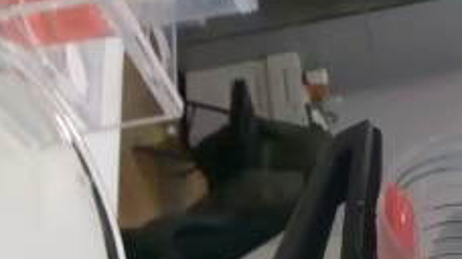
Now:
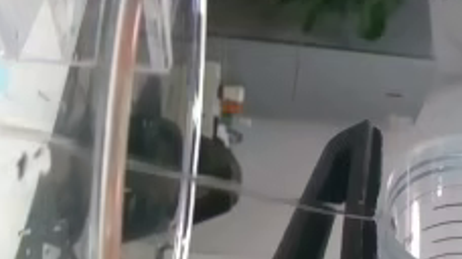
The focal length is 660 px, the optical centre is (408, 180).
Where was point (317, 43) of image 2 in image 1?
[381, 5]
